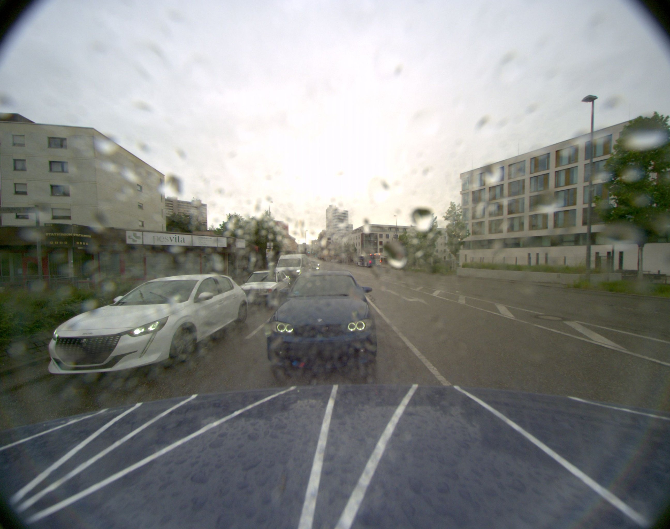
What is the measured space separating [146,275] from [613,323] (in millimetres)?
23115

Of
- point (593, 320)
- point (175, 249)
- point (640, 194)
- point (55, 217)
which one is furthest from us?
point (55, 217)

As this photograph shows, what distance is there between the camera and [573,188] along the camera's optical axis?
1439 inches

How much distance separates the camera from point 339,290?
214 inches

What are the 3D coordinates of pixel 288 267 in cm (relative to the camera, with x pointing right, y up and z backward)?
(-357, -2, -1769)

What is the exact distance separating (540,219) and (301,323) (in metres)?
51.8

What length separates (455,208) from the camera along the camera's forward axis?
24.0 meters

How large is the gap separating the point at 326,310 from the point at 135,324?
2949 millimetres

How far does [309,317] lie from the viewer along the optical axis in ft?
12.2

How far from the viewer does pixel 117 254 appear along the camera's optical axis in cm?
1630

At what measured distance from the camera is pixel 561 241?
126ft

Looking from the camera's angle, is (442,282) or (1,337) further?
(442,282)

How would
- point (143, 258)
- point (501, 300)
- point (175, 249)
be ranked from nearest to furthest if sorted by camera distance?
1. point (501, 300)
2. point (143, 258)
3. point (175, 249)

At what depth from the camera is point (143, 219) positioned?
120 ft

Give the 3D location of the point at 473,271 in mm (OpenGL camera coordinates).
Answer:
(12005, -362, -20560)

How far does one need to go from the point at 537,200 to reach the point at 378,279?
38.2 meters

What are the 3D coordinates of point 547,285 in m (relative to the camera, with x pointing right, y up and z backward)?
(12.86, -1.09, -14.34)

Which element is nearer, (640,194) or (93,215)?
(640,194)

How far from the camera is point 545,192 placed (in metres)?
39.3

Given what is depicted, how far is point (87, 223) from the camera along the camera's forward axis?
27921 mm

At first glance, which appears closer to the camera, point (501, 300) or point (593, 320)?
point (593, 320)

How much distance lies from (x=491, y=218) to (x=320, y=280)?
2063 inches

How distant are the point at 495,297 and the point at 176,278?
68.7 ft
